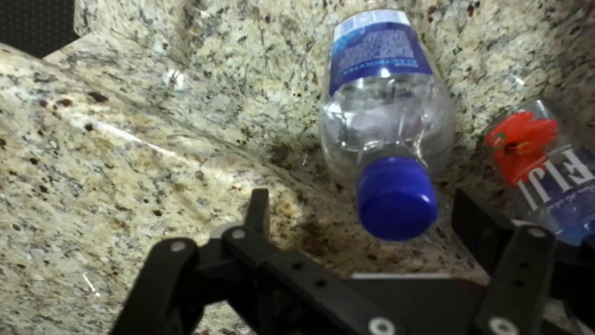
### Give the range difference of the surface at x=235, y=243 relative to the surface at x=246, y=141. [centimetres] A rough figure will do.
-15

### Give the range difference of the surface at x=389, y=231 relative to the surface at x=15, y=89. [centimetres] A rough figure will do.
-5

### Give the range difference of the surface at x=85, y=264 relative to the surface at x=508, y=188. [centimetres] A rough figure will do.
4

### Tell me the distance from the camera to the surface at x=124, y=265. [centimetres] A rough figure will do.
28

